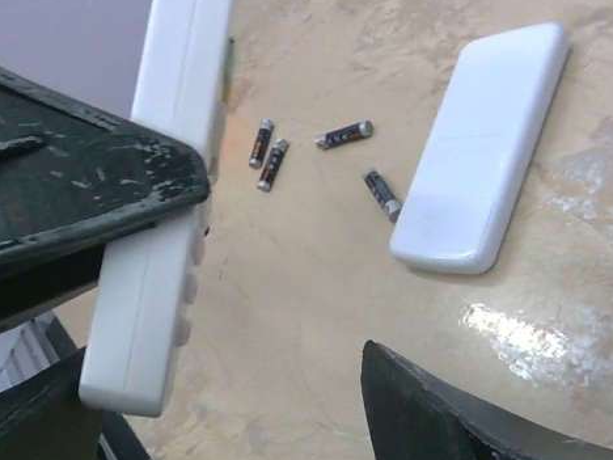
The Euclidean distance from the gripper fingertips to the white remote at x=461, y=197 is 16.3 cm.
